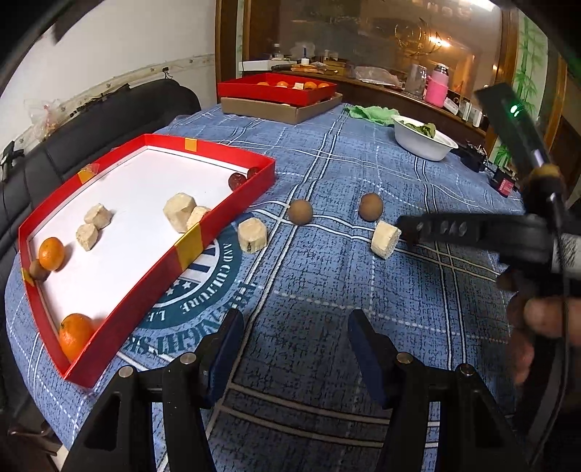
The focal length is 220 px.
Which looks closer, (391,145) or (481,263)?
(481,263)

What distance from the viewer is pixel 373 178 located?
25.5 cm

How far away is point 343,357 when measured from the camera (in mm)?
120

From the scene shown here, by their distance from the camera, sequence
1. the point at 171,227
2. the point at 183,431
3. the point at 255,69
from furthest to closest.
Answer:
1. the point at 255,69
2. the point at 171,227
3. the point at 183,431

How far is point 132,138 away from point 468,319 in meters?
1.312

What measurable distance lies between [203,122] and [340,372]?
0.484 metres

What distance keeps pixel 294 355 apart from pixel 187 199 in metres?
0.138

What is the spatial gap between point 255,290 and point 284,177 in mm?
150

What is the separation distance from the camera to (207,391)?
63 mm

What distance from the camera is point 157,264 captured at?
122mm

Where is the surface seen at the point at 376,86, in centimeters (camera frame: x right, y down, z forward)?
(31.5, -63.7, 60.9)

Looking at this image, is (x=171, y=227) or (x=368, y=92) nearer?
(x=171, y=227)

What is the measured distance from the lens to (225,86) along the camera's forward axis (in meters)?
0.392

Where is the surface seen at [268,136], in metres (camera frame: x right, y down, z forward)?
(-0.038, -0.196, 0.324)

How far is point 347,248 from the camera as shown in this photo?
0.583 feet

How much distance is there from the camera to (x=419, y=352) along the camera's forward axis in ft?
0.399

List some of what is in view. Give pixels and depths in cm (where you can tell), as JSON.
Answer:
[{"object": "black sofa", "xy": [91, 120]}, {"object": "red tray", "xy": [225, 214], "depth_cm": 17.5}, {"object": "green cloth", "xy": [370, 113], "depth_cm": 46.1}]

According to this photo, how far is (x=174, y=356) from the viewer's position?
0.112 metres
